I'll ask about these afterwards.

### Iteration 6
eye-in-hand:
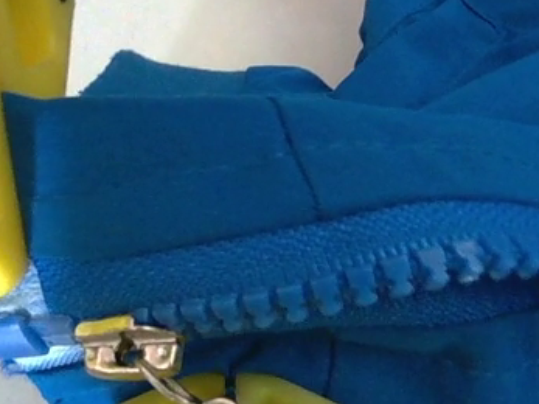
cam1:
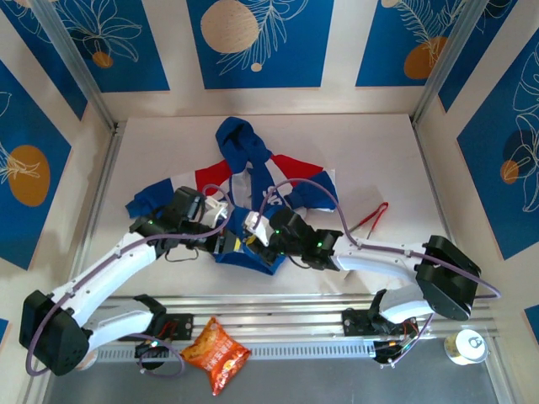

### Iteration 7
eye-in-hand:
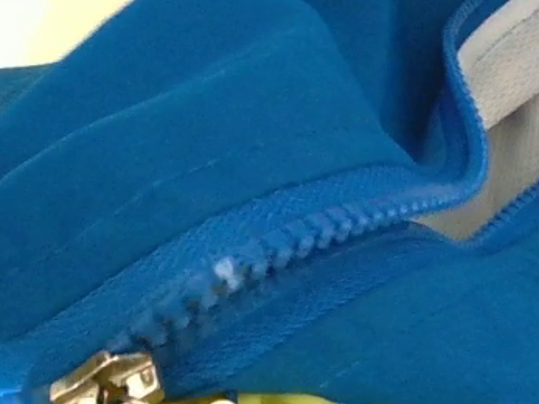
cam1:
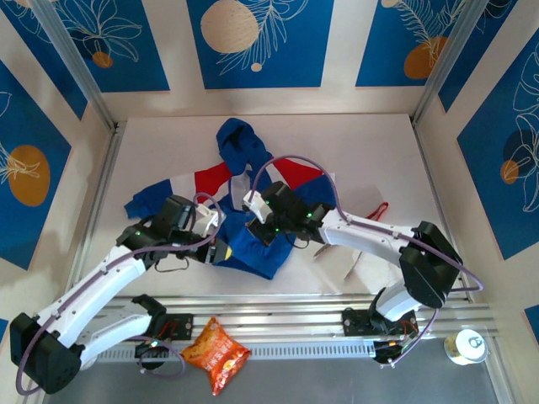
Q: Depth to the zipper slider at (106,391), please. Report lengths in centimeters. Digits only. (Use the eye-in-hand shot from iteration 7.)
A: 7.0
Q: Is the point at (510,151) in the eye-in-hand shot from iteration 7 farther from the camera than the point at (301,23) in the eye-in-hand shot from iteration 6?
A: no
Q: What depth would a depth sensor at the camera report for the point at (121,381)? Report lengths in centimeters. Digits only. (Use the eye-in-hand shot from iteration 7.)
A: 7.1
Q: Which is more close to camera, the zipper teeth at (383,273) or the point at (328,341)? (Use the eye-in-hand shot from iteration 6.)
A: zipper teeth at (383,273)
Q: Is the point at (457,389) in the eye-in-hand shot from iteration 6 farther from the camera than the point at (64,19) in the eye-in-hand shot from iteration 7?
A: no
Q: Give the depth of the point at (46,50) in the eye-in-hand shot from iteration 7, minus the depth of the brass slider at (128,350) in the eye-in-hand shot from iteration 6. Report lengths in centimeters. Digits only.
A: 18.4
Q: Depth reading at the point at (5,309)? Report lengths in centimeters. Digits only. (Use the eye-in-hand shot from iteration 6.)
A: 7.2
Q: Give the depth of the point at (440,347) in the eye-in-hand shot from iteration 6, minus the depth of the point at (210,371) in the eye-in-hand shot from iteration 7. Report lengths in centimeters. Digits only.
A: 2.1
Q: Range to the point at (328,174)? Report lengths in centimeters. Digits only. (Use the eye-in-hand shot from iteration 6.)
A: 7.6
